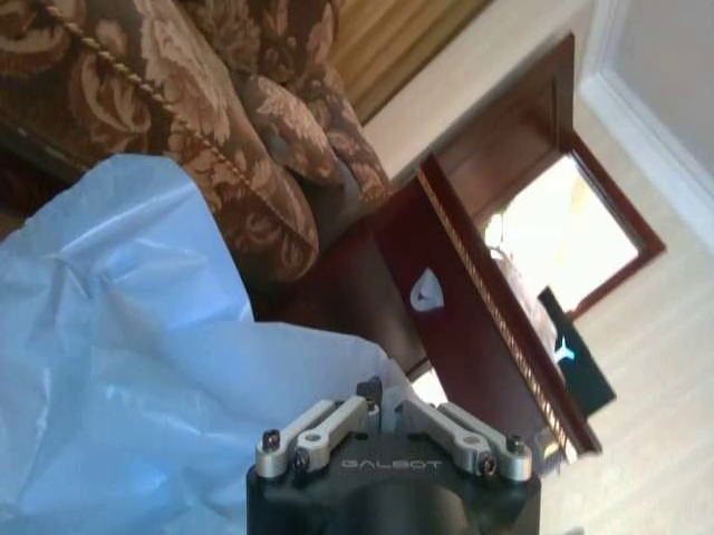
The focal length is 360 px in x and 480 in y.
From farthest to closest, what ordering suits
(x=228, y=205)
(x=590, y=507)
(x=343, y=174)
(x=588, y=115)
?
1. (x=588, y=115)
2. (x=590, y=507)
3. (x=343, y=174)
4. (x=228, y=205)

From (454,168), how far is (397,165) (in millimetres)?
424

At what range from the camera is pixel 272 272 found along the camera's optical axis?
116.4 centimetres

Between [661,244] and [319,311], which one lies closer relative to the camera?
[319,311]

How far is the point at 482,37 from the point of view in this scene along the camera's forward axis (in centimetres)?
275.2

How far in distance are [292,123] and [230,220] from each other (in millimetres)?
424

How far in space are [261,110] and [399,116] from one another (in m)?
1.878

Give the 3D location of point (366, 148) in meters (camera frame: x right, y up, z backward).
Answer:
(0.019, 0.388, -1.546)

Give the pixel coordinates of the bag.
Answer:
(156, 369)

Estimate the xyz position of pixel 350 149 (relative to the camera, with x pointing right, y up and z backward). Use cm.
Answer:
(-4.6, 37.1, -149.2)

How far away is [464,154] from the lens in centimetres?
267.0

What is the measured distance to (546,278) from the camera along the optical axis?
9.744 feet

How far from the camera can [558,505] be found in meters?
2.496

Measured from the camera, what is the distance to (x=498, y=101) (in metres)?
2.534

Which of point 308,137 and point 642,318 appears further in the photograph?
point 642,318

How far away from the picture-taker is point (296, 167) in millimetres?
1219

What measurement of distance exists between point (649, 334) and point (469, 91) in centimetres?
184.7

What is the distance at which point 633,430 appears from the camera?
2463 mm
